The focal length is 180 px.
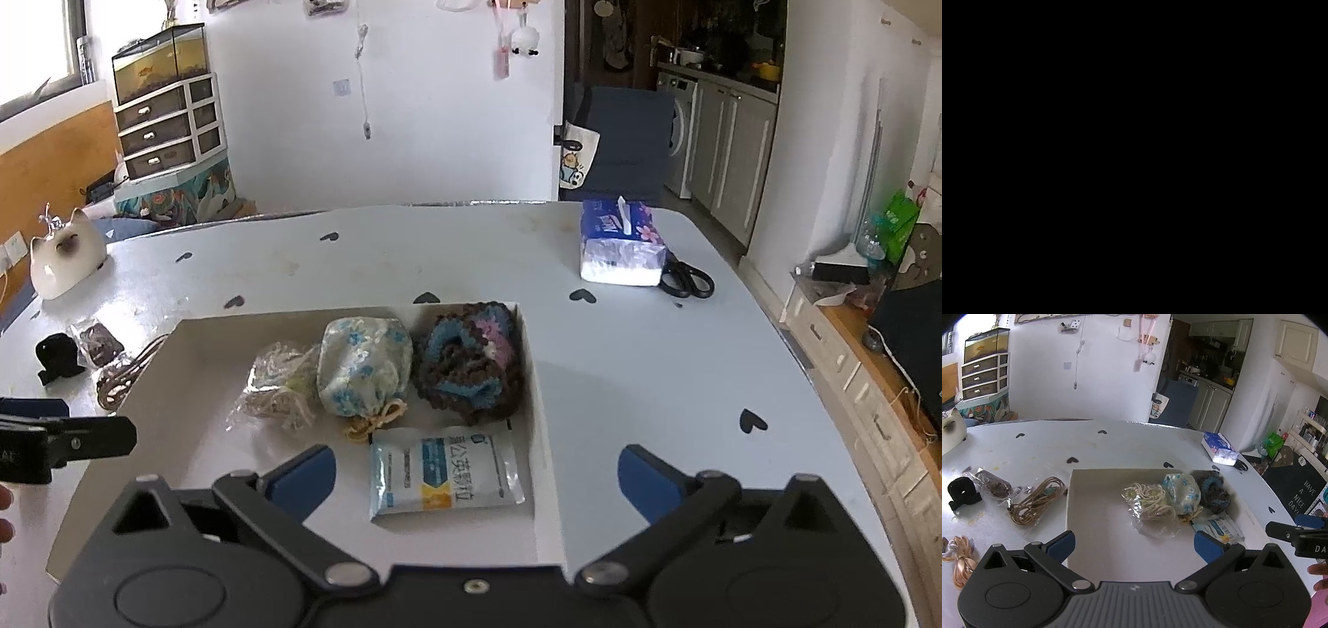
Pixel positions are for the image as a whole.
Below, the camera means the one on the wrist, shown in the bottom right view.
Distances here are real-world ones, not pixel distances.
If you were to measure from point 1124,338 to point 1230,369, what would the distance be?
197.4 cm

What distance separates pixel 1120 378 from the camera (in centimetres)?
114.6

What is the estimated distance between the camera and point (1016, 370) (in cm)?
89.3

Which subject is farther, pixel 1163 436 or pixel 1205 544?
pixel 1163 436

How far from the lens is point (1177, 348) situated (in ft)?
8.44

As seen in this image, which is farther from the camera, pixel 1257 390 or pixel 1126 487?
pixel 1257 390

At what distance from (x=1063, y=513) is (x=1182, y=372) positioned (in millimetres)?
3346

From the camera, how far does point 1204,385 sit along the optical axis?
2.16m

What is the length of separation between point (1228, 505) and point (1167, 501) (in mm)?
145

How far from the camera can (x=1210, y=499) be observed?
32.3cm

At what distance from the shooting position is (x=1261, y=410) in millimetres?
1377

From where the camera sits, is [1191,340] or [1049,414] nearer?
[1049,414]

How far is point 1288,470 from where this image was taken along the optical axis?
1160 mm

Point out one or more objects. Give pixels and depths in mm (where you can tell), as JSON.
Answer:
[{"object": "shallow white box", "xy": [1097, 531], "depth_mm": 270}, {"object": "blue-flowered pouch", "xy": [1182, 494], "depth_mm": 300}, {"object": "pink ribbon", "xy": [959, 558]}, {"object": "white-blue packet", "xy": [1220, 527], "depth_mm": 306}]

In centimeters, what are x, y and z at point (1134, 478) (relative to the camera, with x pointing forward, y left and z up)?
(33.6, 0.0, 2.3)

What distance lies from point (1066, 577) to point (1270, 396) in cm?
210.1

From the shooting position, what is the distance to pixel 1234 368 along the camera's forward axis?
5.573ft

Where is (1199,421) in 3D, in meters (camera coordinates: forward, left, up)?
(2.409, -0.966, 1.022)
